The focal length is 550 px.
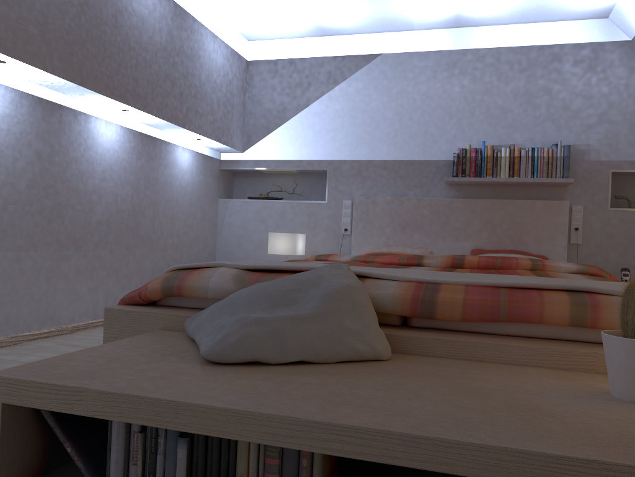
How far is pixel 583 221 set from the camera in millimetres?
4161

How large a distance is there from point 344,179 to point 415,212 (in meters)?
0.69

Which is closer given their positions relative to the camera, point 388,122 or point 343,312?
point 343,312

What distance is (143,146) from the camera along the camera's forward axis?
3.87 m

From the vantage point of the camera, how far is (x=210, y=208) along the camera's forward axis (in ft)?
16.0

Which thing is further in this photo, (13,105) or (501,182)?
(501,182)

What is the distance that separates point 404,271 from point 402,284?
0.98ft

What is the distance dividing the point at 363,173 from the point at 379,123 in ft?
1.45

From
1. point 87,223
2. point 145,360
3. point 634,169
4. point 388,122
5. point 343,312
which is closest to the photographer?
point 145,360

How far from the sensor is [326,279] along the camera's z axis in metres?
1.55

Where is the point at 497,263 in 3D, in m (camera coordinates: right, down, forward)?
(1.07, 0.15, 3.27)

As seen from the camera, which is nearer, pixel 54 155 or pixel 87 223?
pixel 54 155

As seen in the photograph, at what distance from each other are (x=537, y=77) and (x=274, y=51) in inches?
87.5

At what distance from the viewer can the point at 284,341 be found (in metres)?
1.32

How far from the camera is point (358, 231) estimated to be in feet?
14.9

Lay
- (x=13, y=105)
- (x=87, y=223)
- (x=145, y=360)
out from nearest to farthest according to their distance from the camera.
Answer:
(x=145, y=360) → (x=13, y=105) → (x=87, y=223)

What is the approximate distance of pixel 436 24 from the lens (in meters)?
4.40

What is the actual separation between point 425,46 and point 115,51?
2.51 metres

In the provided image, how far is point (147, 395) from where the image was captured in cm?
102

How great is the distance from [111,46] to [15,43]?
71 centimetres

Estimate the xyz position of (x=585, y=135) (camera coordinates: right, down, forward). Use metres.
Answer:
(2.03, -0.78, 4.17)

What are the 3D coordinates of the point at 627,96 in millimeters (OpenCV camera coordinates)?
(2310, -1054, 4092)

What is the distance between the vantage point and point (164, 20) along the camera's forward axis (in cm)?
367
